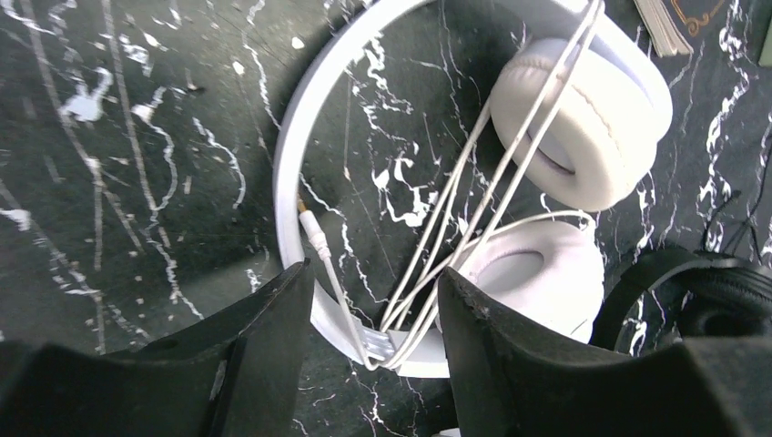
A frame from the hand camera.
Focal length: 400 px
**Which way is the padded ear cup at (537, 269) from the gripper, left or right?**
Pretty sure it's right.

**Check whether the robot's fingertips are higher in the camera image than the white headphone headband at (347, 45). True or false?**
False.

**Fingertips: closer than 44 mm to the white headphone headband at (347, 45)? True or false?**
false

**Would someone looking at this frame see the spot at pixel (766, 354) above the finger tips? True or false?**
False.

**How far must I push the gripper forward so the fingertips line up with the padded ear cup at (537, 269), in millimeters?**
23 mm ahead.

